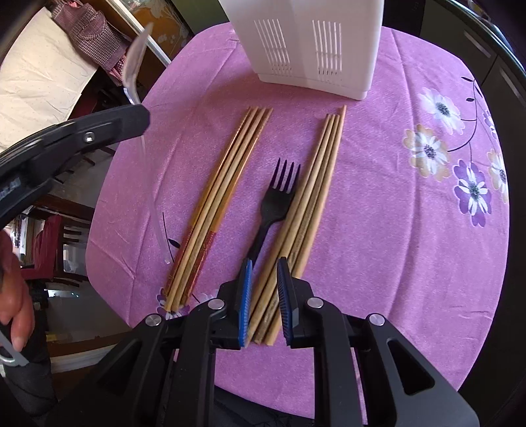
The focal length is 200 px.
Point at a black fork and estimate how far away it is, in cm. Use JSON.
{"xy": [276, 202], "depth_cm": 17.6}
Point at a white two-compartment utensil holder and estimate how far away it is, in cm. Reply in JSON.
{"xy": [329, 62], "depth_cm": 14.1}
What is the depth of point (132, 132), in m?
0.086
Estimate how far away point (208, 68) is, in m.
0.250
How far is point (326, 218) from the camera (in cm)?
16.4
